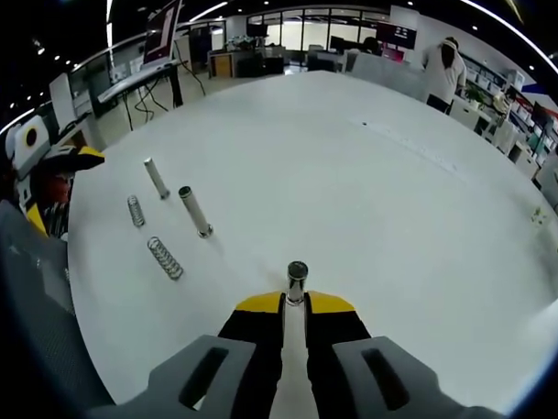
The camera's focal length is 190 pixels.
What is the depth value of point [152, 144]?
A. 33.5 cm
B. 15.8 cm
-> A
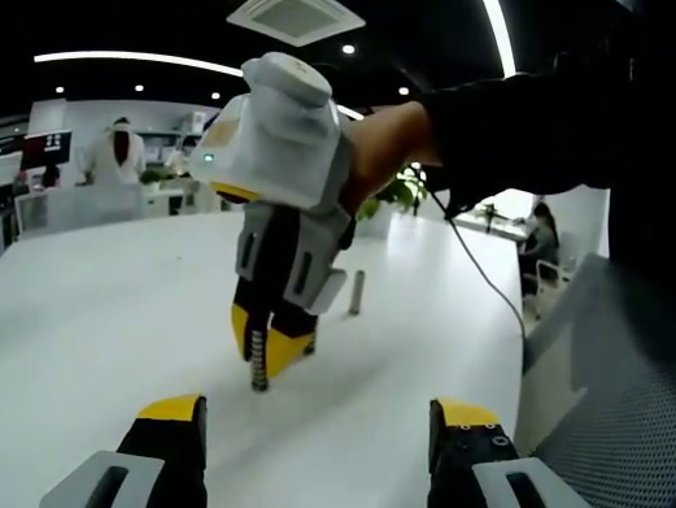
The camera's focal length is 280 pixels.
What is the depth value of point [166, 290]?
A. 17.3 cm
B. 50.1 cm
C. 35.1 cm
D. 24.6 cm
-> C
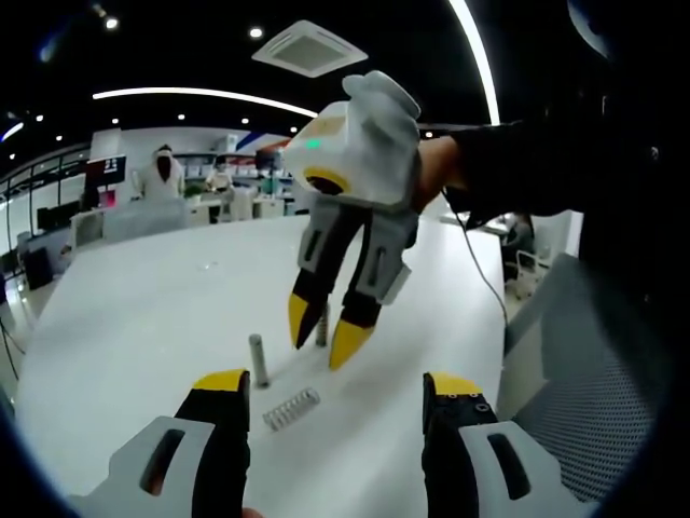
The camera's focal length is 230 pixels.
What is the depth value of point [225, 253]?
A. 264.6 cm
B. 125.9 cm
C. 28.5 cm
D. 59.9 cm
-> D
